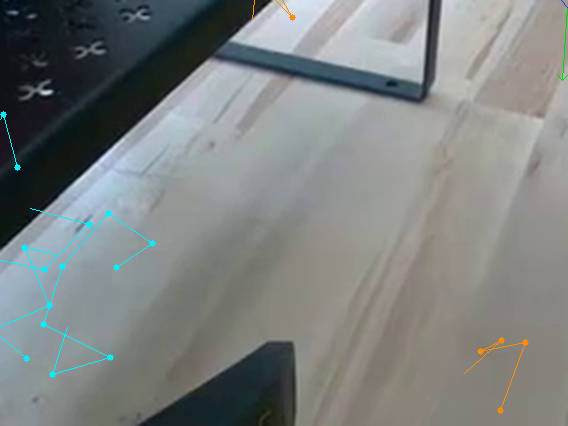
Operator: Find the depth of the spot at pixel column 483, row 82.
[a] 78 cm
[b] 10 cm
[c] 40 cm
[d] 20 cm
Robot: c
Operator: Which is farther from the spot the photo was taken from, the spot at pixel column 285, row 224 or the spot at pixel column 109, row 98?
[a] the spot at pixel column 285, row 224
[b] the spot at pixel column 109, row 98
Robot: a
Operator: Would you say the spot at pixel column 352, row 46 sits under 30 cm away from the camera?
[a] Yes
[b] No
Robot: b
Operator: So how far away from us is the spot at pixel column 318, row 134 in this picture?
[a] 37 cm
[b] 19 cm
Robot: a
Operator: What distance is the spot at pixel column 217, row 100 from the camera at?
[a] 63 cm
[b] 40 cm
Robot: b
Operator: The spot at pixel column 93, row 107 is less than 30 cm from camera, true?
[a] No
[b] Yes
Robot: b
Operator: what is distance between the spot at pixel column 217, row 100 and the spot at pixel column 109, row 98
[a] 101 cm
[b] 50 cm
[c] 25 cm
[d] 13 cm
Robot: c
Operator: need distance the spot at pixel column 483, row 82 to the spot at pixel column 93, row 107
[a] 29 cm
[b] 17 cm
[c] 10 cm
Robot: a
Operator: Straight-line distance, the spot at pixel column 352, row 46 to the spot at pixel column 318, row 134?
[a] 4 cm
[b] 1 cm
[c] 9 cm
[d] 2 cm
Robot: c
